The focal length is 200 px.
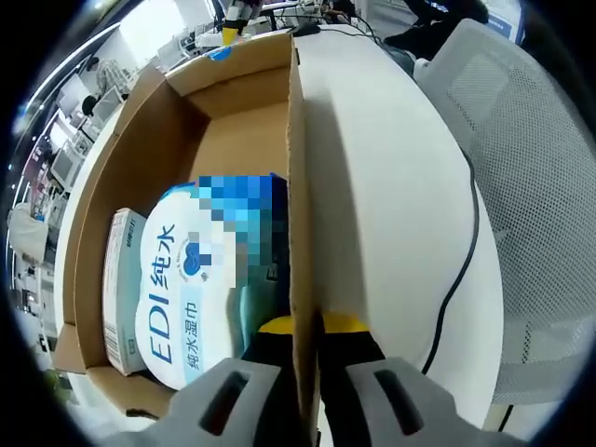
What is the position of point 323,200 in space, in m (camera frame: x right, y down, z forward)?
(0.011, -0.020, 0.149)

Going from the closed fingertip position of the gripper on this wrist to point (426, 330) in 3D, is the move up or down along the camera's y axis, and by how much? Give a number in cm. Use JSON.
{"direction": "down", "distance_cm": 2.2}

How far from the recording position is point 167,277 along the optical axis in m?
0.075

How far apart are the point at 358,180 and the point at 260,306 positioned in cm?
11.9

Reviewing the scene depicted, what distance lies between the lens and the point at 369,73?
0.217 m

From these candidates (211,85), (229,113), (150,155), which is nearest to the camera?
(150,155)

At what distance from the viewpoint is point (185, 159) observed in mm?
181

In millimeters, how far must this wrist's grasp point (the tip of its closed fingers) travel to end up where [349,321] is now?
42

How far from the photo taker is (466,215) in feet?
0.429

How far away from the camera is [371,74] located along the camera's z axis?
0.215 metres

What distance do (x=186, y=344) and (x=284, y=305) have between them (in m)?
0.057

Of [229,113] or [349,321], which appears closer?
[349,321]

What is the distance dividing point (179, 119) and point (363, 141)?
0.204 m

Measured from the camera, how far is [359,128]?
6.79 inches

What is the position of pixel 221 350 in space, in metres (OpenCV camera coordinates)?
(-0.036, 0.051, 0.063)

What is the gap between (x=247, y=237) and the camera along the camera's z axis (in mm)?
85

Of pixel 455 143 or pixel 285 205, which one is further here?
pixel 455 143

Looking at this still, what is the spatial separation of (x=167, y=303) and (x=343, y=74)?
1.048 feet

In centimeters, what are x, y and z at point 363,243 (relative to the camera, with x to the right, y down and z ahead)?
(3.8, 1.2, 13.4)

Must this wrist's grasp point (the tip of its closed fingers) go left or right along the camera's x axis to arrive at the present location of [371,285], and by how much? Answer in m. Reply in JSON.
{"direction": "right", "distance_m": 0.044}

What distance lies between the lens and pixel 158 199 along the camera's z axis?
0.480 feet

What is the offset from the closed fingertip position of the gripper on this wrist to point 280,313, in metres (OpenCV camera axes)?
(-0.013, -0.004, -0.027)

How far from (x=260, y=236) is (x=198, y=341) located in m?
0.057

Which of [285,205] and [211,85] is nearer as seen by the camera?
[285,205]

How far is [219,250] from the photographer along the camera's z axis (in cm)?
7.8

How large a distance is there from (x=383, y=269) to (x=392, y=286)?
0.045 ft

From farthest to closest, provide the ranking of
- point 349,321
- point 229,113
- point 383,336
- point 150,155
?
point 229,113 > point 150,155 > point 383,336 > point 349,321
